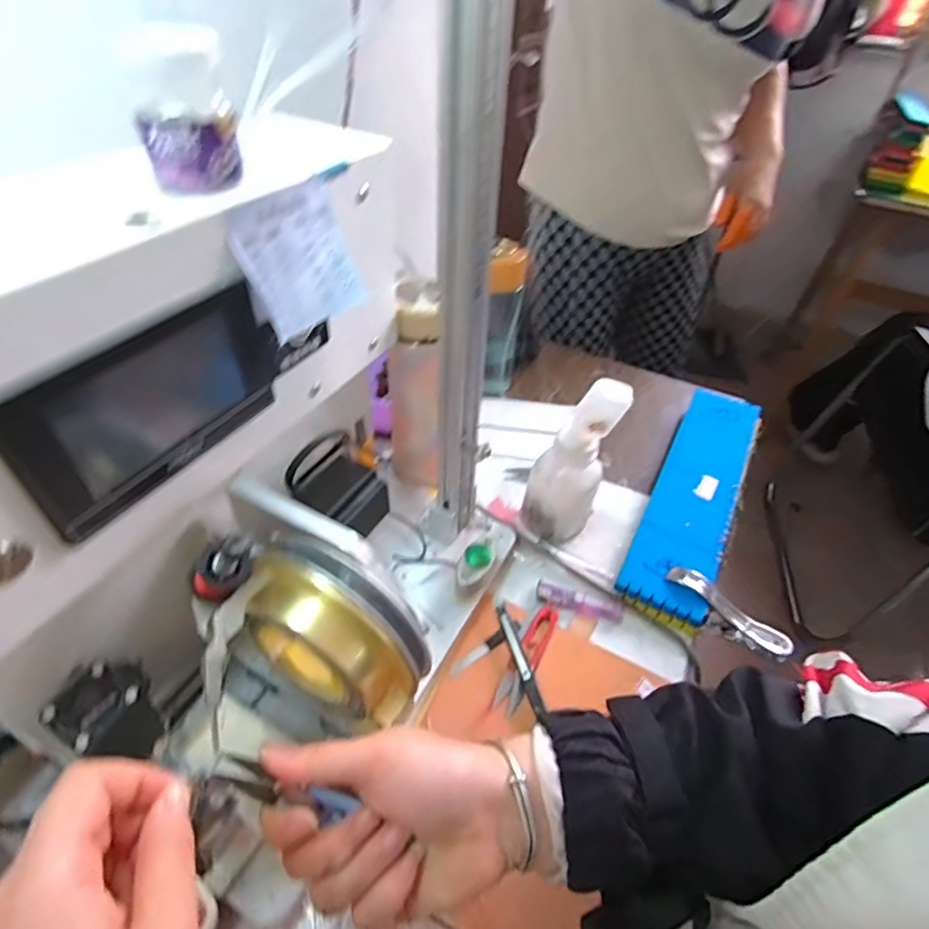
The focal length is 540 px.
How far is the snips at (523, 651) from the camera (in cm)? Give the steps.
Edge pixels: (550, 608), (537, 720)
Real size ≈ 9.6 cm
Size in the image = sqrt((550 - 537)^2 + (720 - 608)^2) = 113 px
Depth = focal length * real size / size in the image = 540 * 9.6 / 113 = 45.9 cm
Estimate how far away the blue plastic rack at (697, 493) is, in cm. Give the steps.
Edge pixels: (719, 392), (657, 613)
Real size ≈ 25.4 cm
Size in the image = sqrt((719 - 657)^2 + (613 - 392)^2) = 230 px
Depth = focal length * real size / size in the image = 540 * 25.4 / 230 = 59.6 cm
